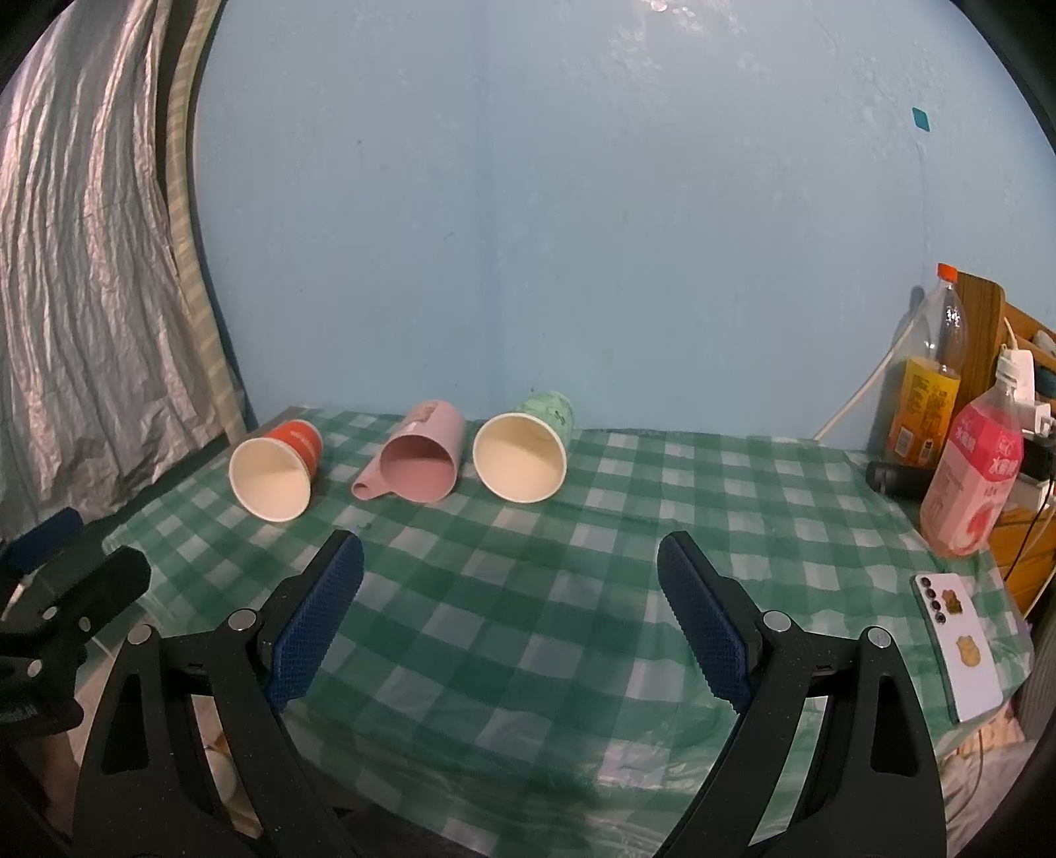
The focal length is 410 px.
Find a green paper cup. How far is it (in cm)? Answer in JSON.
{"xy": [522, 448], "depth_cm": 40.1}
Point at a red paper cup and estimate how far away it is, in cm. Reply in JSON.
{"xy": [272, 468], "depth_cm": 36.0}
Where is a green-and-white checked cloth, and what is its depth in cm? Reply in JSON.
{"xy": [511, 689], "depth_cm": 20.5}
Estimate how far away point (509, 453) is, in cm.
39.7
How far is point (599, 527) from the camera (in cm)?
33.8
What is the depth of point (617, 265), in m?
0.409
